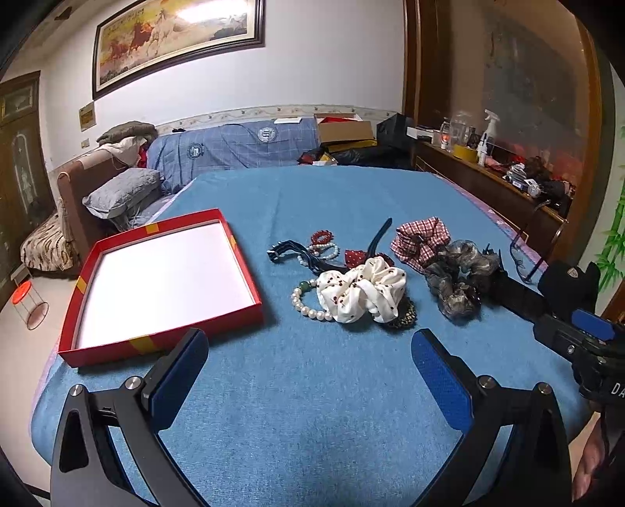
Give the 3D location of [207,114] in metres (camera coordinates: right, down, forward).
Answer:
(-0.875, -1.244, 1.634)

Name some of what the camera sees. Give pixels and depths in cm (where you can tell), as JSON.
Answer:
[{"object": "white pearl bracelet", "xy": [305, 309]}, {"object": "blue bedspread", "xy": [313, 203], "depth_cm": 51.5}, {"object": "red box", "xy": [164, 343], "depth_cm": 20.4}]

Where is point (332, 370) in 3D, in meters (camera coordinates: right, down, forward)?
(0.021, 0.103, 0.208)

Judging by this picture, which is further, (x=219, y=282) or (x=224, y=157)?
(x=224, y=157)

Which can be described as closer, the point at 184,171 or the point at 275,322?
the point at 275,322

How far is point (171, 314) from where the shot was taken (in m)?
0.247

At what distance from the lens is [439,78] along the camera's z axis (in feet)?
3.432

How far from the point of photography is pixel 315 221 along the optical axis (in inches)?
17.62

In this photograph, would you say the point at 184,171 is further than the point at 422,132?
Yes

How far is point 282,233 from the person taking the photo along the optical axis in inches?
16.25

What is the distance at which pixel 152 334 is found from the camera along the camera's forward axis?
0.190 meters

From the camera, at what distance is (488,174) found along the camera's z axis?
2.080 ft

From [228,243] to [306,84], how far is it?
1.811 meters

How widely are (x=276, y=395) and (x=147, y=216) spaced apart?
1574mm

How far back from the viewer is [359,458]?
13.6 cm

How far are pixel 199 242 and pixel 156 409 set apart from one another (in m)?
0.354

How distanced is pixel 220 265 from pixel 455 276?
0.318 m

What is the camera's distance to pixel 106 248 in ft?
1.077
